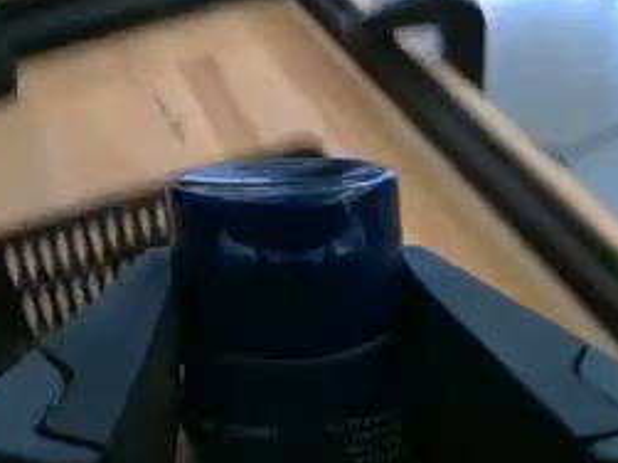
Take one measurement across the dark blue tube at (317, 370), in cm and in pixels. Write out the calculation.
Actual size ≈ 2.4 cm
Edge pixels: (185, 374), (397, 369)
Size in pixels = √((397 − 185)² + (374 − 369)²) = 212 px
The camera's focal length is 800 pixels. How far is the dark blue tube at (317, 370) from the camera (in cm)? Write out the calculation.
Depth = focal length × actual size / size in pixels = 800 × 2.4 / 212 = 9.1 cm
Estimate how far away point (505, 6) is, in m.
2.13
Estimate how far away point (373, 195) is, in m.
0.09
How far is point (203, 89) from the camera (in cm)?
46.9
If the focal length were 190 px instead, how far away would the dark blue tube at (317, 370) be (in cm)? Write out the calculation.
Depth = focal length × actual size / size in pixels = 190 × 2.4 / 212 = 2.2 cm
